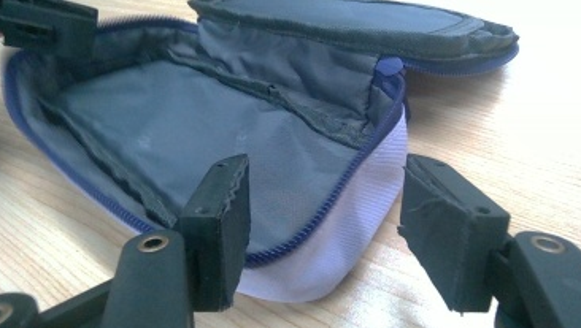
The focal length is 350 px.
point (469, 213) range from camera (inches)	3
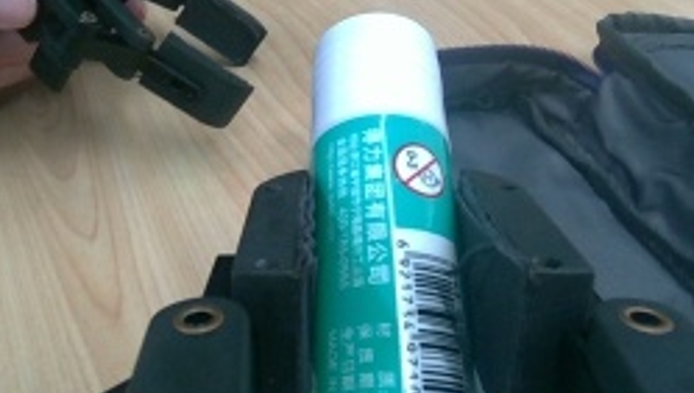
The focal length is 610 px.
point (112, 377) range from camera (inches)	8
